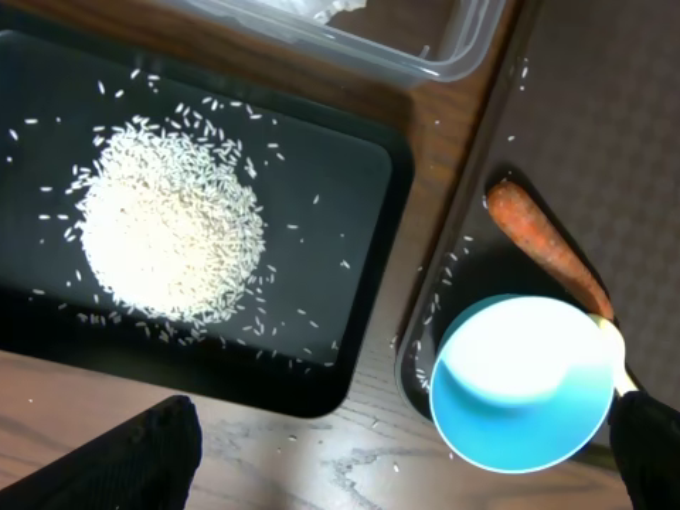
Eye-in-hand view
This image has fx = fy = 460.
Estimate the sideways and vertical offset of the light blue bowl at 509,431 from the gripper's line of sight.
Right 7.7cm, down 18.4cm.
